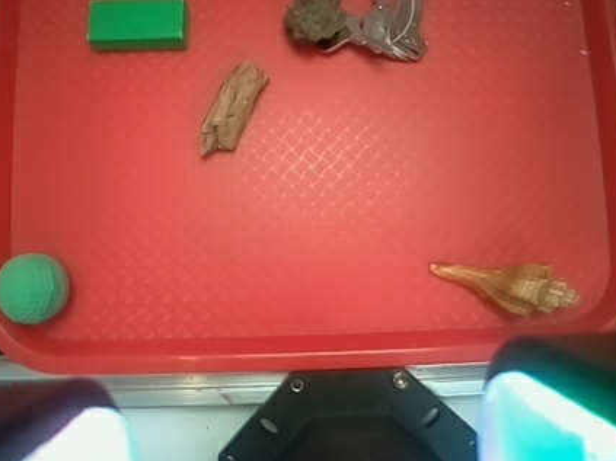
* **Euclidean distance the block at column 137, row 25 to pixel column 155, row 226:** 13.2 centimeters
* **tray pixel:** column 308, row 319
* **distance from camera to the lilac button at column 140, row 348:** no lilac button in this image
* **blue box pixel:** blue box not visible
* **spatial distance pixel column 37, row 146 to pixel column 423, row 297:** 27.1 centimeters
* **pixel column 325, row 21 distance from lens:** 31.0 centimeters
